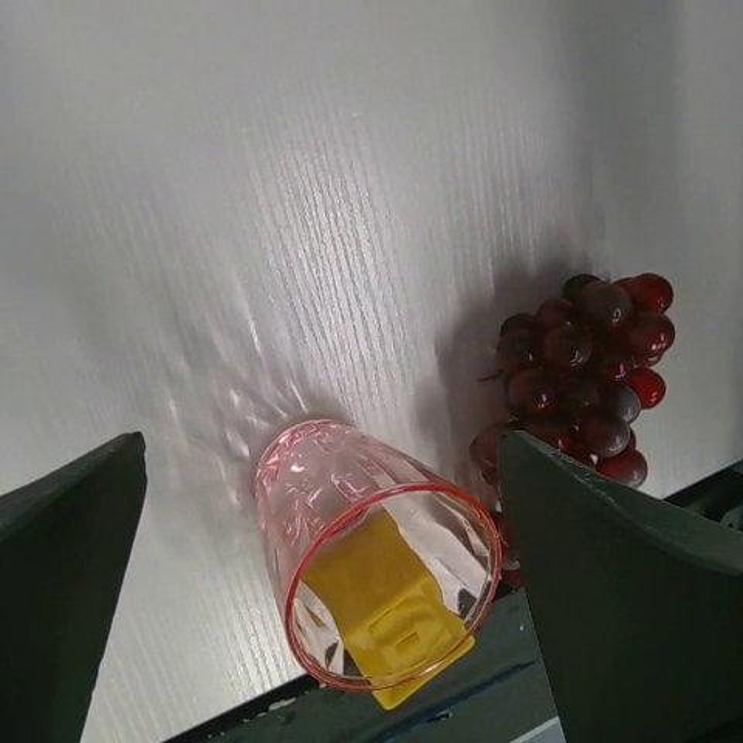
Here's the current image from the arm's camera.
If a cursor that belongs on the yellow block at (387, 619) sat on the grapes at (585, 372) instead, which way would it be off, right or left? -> right
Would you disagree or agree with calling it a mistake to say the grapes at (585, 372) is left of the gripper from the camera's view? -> agree
